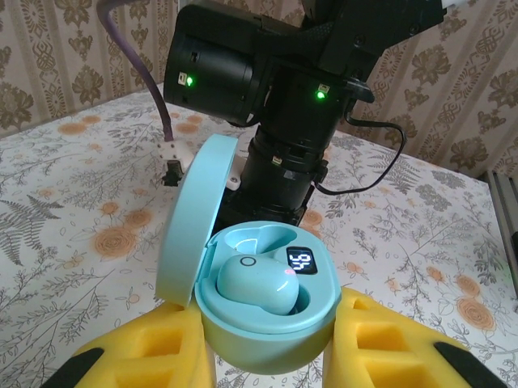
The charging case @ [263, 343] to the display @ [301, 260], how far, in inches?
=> 1.2 inches.
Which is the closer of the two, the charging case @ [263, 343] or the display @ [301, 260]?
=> The charging case.
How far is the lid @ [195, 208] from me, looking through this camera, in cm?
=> 6.3 centimeters.
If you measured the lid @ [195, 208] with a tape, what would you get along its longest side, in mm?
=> 44 millimeters.
